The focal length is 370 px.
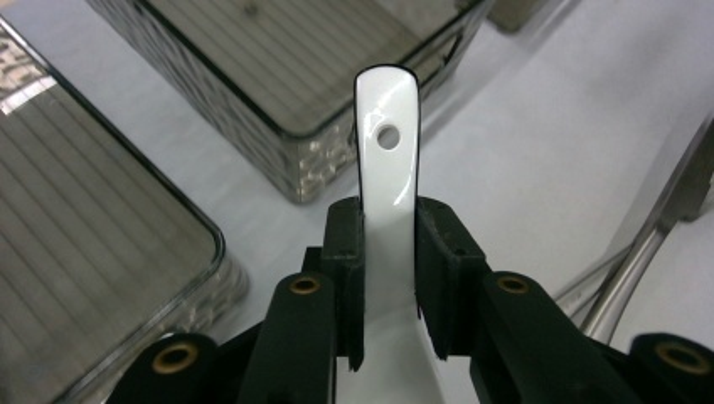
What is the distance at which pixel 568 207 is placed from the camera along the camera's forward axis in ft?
0.75

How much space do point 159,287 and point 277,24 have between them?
7.19 inches

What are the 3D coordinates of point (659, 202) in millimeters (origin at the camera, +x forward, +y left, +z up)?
(230, -192, 0)

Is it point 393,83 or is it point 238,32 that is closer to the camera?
point 393,83

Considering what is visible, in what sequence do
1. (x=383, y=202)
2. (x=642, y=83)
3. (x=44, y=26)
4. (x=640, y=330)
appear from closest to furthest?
(x=383, y=202)
(x=640, y=330)
(x=44, y=26)
(x=642, y=83)

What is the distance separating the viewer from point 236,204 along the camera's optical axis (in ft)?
0.67

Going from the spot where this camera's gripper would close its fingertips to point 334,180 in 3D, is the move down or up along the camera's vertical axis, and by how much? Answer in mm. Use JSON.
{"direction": "up", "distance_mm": 20}

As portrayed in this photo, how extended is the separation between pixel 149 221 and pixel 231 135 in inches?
2.47

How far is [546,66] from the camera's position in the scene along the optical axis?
26.8cm

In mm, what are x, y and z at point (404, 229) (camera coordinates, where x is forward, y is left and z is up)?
(86, -11, -6)

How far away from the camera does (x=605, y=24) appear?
29.1 centimetres

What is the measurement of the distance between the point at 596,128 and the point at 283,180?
219mm

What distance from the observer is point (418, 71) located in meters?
0.20

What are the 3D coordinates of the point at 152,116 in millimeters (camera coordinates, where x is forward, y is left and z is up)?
(215, 121, 51)

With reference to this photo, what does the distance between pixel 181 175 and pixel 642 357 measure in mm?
211

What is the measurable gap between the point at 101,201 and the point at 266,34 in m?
0.14

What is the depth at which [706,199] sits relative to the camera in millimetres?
242

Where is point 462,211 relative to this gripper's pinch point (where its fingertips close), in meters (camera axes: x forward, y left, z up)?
(0.106, -0.054, 0.002)

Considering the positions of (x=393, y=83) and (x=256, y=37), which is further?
(x=256, y=37)

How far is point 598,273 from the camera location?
0.21 meters

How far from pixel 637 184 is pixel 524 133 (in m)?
0.08

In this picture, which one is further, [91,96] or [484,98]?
[484,98]

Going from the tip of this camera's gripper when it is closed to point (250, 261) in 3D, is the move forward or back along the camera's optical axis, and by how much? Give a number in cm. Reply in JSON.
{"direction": "forward", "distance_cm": 8.1}

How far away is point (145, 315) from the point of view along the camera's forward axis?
17.6 centimetres

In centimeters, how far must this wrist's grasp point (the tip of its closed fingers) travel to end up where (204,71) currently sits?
10.5

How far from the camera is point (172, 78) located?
0.21 m

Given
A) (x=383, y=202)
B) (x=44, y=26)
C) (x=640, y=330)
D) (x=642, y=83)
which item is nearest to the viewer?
(x=383, y=202)
